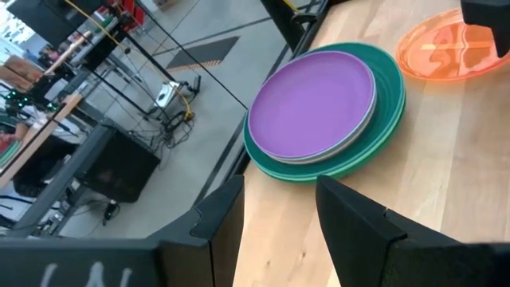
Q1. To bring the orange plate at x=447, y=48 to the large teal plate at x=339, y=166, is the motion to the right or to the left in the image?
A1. left

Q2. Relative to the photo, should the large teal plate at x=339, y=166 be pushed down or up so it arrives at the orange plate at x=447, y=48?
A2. up

